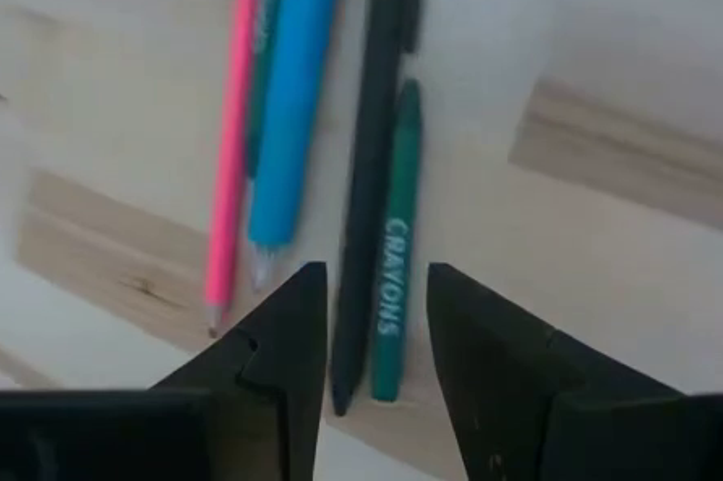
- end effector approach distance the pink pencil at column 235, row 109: 2.3 inches
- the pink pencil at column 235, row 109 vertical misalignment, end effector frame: 1.0 inches up
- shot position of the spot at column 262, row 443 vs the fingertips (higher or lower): lower
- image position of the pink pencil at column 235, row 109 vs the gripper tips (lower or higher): higher
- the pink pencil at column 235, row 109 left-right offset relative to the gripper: 1.5 inches to the left
